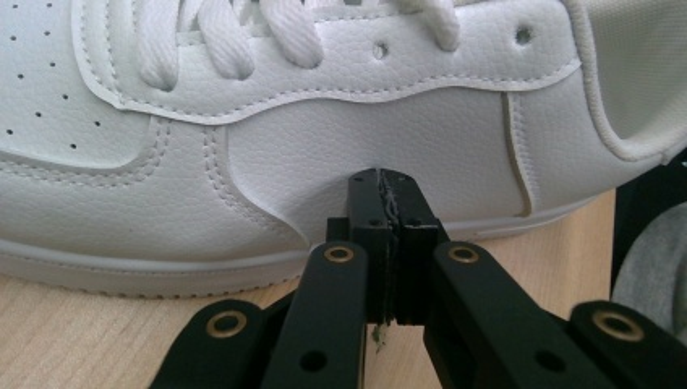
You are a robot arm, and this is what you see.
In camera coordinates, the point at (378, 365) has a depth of 13.3 cm.
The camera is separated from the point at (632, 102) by 10.5 cm.
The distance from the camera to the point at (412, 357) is 13.8 cm.
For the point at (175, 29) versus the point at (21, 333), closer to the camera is the point at (175, 29).
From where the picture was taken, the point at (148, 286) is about 10.9 cm away.
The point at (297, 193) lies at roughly 9.9 cm from the camera.
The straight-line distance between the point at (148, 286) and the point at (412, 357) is 9.9 cm.
